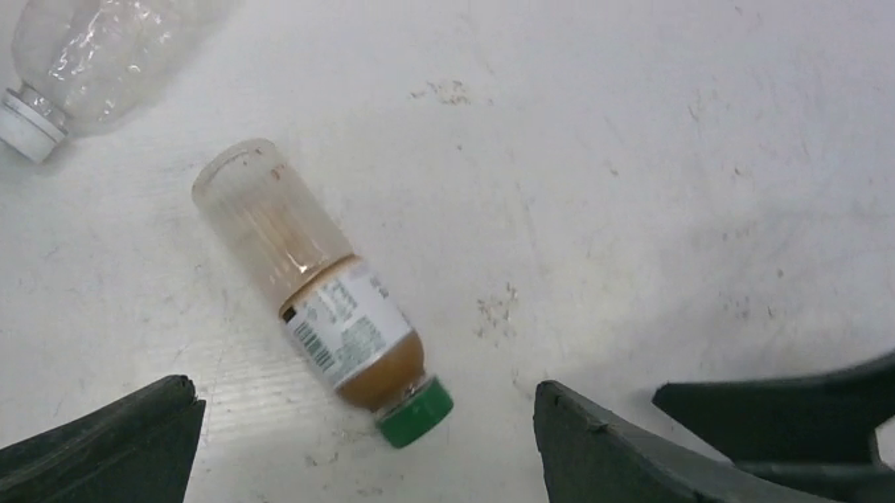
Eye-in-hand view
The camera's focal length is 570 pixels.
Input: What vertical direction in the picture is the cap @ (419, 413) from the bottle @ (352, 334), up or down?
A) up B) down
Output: B
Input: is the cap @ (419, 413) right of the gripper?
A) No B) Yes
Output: B
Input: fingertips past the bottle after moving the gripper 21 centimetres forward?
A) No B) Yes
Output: B
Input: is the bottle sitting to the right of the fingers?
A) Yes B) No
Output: B
